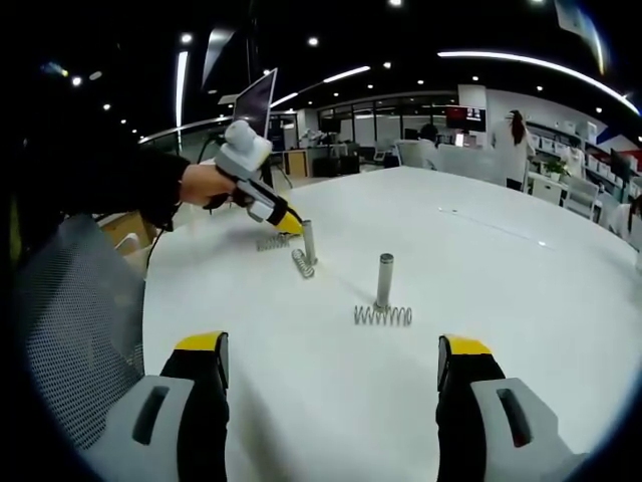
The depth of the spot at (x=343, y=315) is 19.4 centimetres.
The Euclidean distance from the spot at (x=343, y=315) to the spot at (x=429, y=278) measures 11.4 centimetres.
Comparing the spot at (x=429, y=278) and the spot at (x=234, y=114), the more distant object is the spot at (x=234, y=114).
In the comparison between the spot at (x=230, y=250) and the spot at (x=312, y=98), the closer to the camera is the spot at (x=230, y=250).
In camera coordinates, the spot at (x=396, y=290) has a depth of 21.9 centimetres.
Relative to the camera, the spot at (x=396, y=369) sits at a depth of 13.7 centimetres.
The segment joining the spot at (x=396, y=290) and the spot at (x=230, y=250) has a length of 26.9 centimetres.
